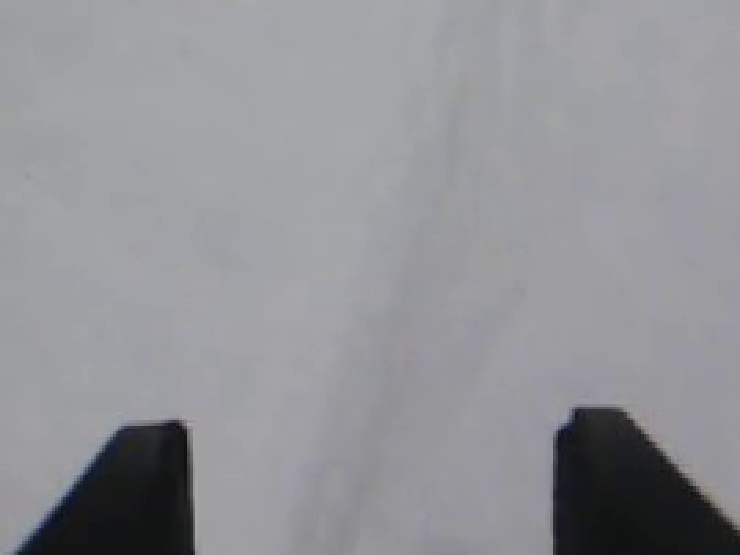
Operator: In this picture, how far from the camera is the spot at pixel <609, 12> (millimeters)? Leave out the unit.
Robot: 288
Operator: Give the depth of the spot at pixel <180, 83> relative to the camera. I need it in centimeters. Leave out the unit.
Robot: 26.6
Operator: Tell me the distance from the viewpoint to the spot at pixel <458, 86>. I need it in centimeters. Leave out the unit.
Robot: 27.3
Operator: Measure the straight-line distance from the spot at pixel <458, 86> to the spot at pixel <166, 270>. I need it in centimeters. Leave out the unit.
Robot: 7.3
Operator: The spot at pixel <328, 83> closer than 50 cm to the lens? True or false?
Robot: True
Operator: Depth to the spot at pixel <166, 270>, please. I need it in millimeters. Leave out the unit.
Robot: 243
